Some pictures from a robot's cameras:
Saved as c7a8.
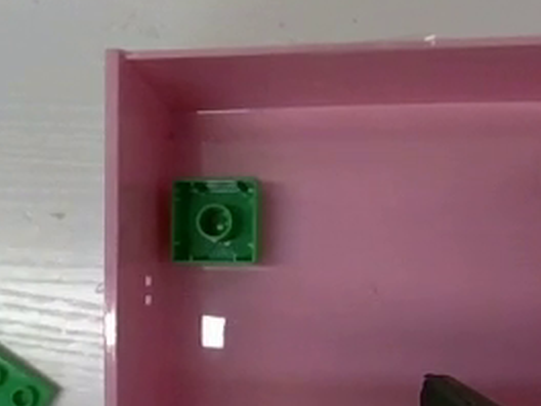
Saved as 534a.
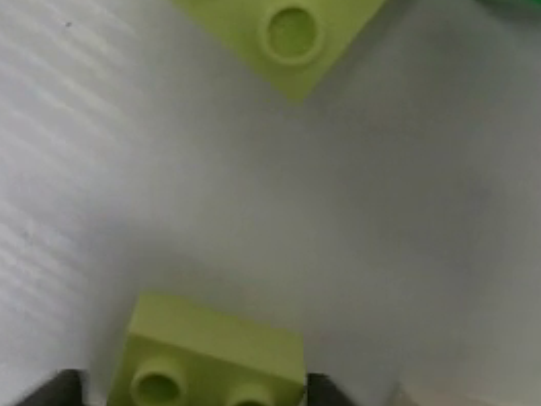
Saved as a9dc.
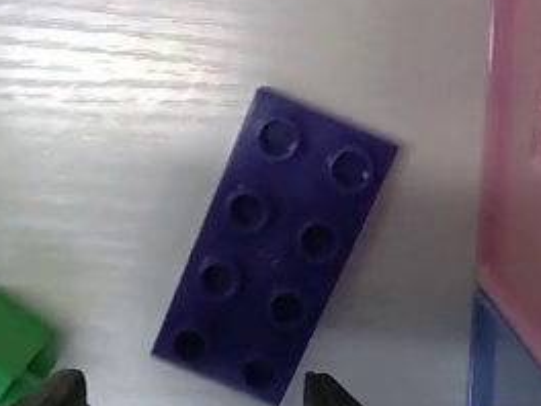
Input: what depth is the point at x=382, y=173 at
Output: Roughly 16.7 centimetres from the viewpoint.
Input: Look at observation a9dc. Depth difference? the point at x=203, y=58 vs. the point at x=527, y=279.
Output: The gap is 3.2 centimetres.
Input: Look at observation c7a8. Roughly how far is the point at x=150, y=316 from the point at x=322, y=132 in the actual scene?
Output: That's roughly 9.8 centimetres.
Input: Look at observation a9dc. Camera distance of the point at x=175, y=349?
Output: That's 17.4 centimetres.
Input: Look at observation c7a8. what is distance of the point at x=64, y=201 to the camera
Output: About 32.3 centimetres from the camera.
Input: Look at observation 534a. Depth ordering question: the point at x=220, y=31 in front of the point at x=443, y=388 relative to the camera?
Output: Yep
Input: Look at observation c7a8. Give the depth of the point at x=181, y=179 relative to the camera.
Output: 31.8 centimetres from the camera.
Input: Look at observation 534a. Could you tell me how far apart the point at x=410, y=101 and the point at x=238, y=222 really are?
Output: Roughly 3.6 centimetres in a straight line.
